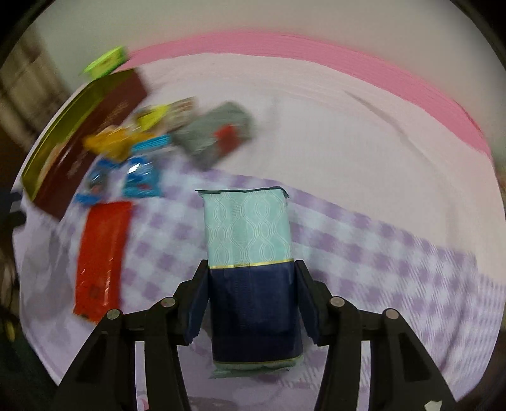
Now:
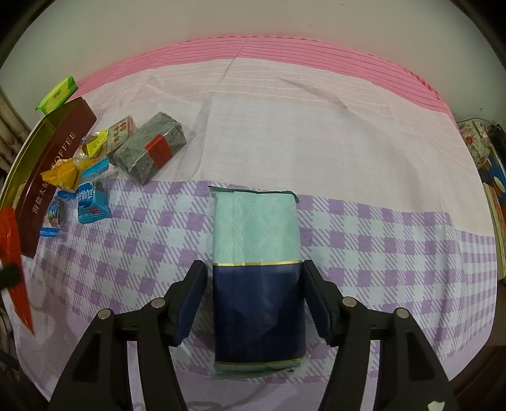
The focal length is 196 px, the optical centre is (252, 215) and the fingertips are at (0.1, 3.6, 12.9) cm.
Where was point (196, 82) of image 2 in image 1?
[266, 77]
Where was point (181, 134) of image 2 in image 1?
[250, 127]
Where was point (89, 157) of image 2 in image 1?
[141, 131]
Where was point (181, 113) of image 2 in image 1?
[250, 106]
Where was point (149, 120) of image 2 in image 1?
[216, 106]
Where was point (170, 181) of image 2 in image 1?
[235, 173]
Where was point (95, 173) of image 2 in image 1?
[149, 149]
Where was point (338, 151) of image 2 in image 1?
[387, 173]
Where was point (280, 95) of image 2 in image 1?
[346, 108]
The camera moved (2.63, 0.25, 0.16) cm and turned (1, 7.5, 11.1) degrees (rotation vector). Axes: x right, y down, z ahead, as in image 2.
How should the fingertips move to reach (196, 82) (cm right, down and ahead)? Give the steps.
Same point in image 1: (266, 77)
Lens distortion: too large to triangulate
Depth ≈ 21.6 cm
Right of the camera ≈ -7.6 cm
Down from the camera ≈ -18.2 cm
From the fingertips = (right, down, depth) - fingertips = (-7.6, -18.2, 21.6) - (0.1, 3.6, 12.9) = (-7.7, -21.8, 8.7) cm
Would closing now pinch that exact spot? no
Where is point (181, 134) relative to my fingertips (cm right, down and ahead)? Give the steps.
Same point in image 1: (250, 127)
Lens distortion: too large to triangulate
Depth ≈ 15.4 cm
Right of the camera ≈ -6.2 cm
Down from the camera ≈ -7.1 cm
From the fingertips = (right, down, depth) - fingertips = (-6.2, -7.1, 15.4) - (0.1, 3.6, 12.9) = (-6.3, -10.7, 2.5) cm
Would closing now pinch that exact spot? no
